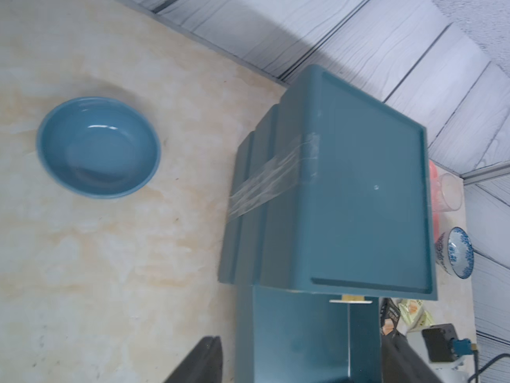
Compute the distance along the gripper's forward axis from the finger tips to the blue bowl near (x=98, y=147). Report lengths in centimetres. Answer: 26.1 cm.
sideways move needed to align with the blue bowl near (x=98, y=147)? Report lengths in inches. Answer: Left: 9.6 in.
